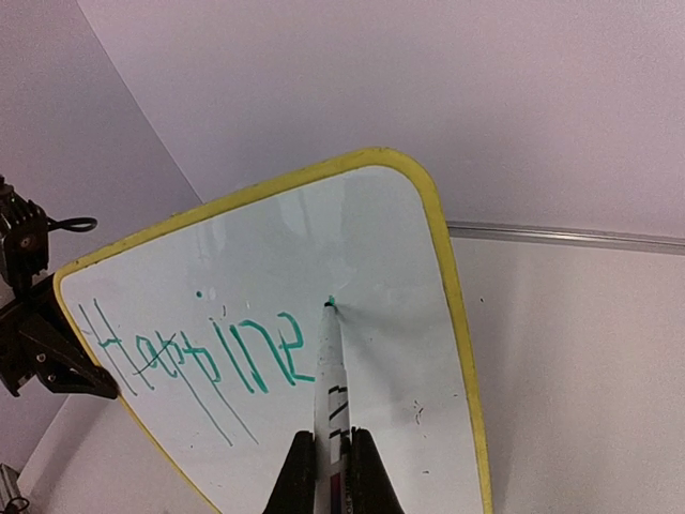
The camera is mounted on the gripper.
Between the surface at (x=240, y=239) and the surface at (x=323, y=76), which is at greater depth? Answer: The surface at (x=323, y=76).
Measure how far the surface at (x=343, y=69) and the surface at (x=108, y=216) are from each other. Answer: 54.3cm.
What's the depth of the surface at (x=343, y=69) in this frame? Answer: 44.0cm.
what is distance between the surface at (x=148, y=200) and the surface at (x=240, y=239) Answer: 71.9cm.
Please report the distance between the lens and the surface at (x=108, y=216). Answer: 65.5cm.
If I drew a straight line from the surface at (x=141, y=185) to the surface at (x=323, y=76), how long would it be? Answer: 48.5cm.
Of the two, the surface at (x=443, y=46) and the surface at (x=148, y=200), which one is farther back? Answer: The surface at (x=148, y=200).
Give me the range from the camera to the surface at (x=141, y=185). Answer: 71.8cm.
